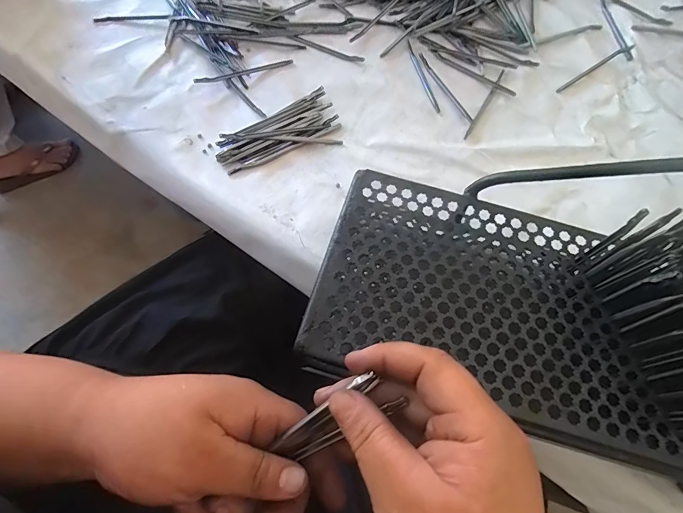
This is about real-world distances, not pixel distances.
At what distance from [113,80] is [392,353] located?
19.79 inches

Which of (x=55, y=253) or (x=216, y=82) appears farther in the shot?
(x=55, y=253)

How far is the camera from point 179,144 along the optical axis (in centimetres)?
44.0

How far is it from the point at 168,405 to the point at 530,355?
214mm

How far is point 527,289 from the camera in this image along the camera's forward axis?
0.267 meters

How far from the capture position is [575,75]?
0.464 m

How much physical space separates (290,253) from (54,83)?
0.373m

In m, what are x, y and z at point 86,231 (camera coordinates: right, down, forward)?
(-0.635, -0.062, 0.969)

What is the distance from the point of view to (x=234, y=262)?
484mm

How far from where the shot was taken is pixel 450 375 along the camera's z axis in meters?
0.168

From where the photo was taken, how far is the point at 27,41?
493 millimetres

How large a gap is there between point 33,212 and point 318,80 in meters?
0.924

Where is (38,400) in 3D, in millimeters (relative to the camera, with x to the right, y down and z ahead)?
(-152, 72, 196)

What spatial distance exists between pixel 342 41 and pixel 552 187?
0.313 meters

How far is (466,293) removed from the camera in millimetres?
265

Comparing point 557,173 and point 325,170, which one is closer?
point 557,173

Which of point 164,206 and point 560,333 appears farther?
point 164,206

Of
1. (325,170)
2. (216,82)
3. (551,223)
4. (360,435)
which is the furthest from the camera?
(216,82)

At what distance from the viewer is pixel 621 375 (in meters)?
0.247

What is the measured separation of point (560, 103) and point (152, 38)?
0.512 meters

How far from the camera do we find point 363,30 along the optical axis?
1.638 feet

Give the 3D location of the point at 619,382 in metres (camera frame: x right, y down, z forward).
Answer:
(0.175, 0.079, 0.245)

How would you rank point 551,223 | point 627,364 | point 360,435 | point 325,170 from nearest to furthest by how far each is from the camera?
1. point 360,435
2. point 627,364
3. point 551,223
4. point 325,170
